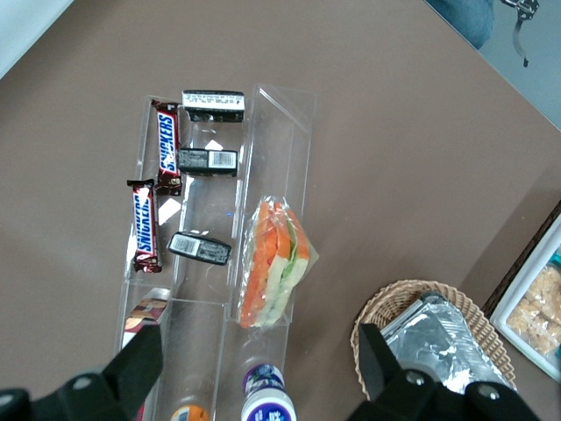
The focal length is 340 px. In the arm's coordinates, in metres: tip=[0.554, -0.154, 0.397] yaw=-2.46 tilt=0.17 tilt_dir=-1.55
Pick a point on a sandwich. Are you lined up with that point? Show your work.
Sandwich: at (276, 263)
Spot straight below the gripper: (257, 268)
Error right in the picture ≈ 0.017 m
Error up in the picture ≈ 0.005 m
Picture right, in the arm's axes = (cos(yaw), sin(yaw)) = (cos(-2.46), sin(-2.46)) = (-0.777, -0.630)
Picture up, in the arm's axes = (-sin(yaw), cos(yaw)) = (0.630, -0.777)
Move = error right × picture right + error up × picture up = 0.017 × (-0.777, -0.630) + 0.005 × (0.630, -0.777) = (-0.010, -0.015) m
New position = tip + move = (0.554, -0.154) + (-0.010, -0.015) = (0.544, -0.169) m
Distance to move = √((-0.010)² + (-0.015)²) = 0.018 m
Lined up (within 0.02 m)? 0.018 < 0.02, so yes
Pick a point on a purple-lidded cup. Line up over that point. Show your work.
Purple-lidded cup: at (263, 386)
Spot straight below the gripper: (257, 268)
Error right in the picture ≈ 0.003 m
Error up in the picture ≈ -0.130 m
Picture right, in the arm's axes = (cos(yaw), sin(yaw)) = (cos(-2.46), sin(-2.46)) = (-0.777, -0.630)
Picture up, in the arm's axes = (-sin(yaw), cos(yaw)) = (0.630, -0.777)
Move = error right × picture right + error up × picture up = 0.003 × (-0.777, -0.630) + (-0.130) × (0.630, -0.777) = (-0.084, 0.099) m
New position = tip + move = (0.554, -0.154) + (-0.084, 0.099) = (0.470, -0.055) m
Distance to move = √((-0.084)² + 0.099²) = 0.130 m
Lined up already (within 0.02 m)? 0.130 ≥ 0.02, so no
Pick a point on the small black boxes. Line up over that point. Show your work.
Small black boxes: at (200, 248)
Spot straight below the gripper: (257, 268)
Error right in the picture ≈ -0.067 m
Error up in the picture ≈ 0.011 m
Picture right, in the arm's axes = (cos(yaw), sin(yaw)) = (cos(-2.46), sin(-2.46)) = (-0.777, -0.630)
Picture up, in the arm's axes = (-sin(yaw), cos(yaw)) = (0.630, -0.777)
Move = error right × picture right + error up × picture up = -0.067 × (-0.777, -0.630) + 0.011 × (0.630, -0.777) = (0.059, 0.034) m
New position = tip + move = (0.554, -0.154) + (0.059, 0.034) = (0.613, -0.120) m
Distance to move = √(0.059² + 0.034²) = 0.068 m
Lined up already (within 0.02 m)? 0.068 ≥ 0.02, so no
